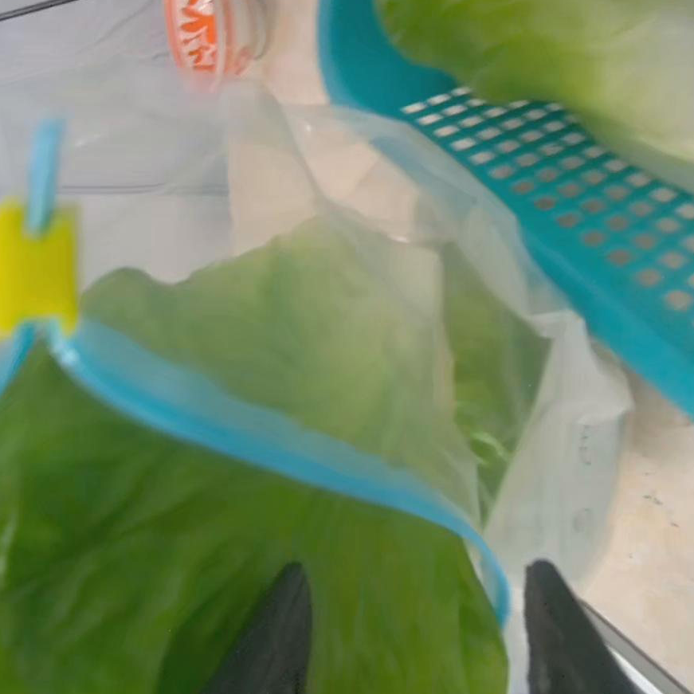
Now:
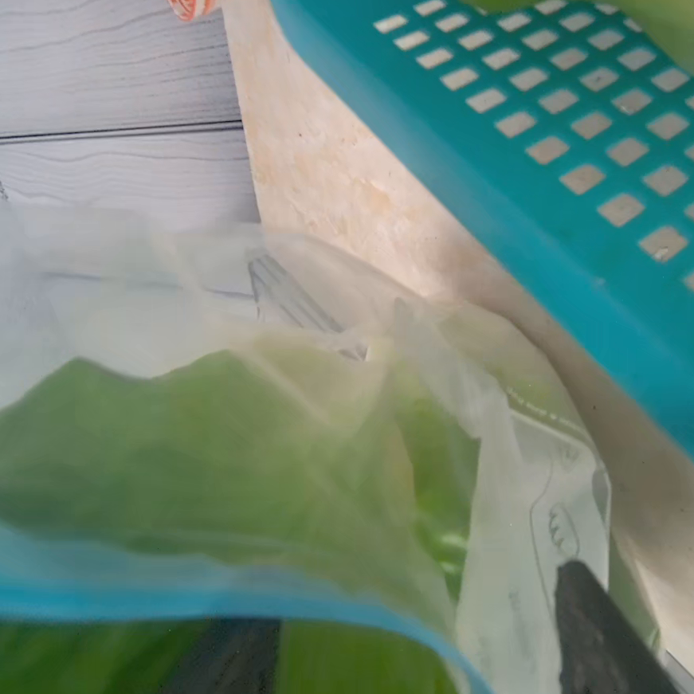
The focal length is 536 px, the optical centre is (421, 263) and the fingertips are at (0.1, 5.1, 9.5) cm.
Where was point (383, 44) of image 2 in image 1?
[408, 119]
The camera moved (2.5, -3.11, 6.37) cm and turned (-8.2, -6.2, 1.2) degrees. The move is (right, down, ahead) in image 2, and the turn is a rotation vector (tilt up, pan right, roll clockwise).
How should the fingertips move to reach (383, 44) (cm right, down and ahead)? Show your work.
In image 1: (408, 119)
Lens distortion: small
With the camera's turn undone = (408, 119) rotated by (8.2, 6.2, -1.2) degrees = (463, 32)
Disparity in x = 463 - 383 = 80 px
Pixels from centre = 463 - 421 = 42 px
Depth = (focal length · move right - pixels from centre · move ahead) / disparity = (536 · 2.5 - 42 · 6.37) / 80 = (1340 - 267.54) / 80 = 1072.46 / 80 = 13.4 cm
Right of the camera ≈ -0.9 cm
Down from the camera ≈ -5.1 cm
Offset = (right, down, depth) - fingertips = (-0.9, -5.1, 13.4) - (0.1, 5.1, 9.5) = (-1.0, -10.2, 3.9) cm
Would closing now pinch that exact spot? no
